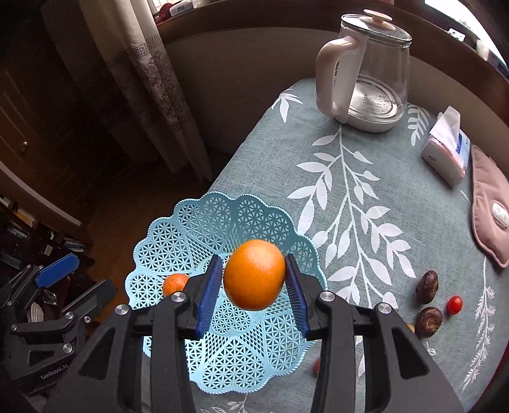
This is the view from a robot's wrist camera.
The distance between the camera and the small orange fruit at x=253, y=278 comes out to 9.3 centimeters.
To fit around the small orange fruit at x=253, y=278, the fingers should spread 3.2 centimeters.
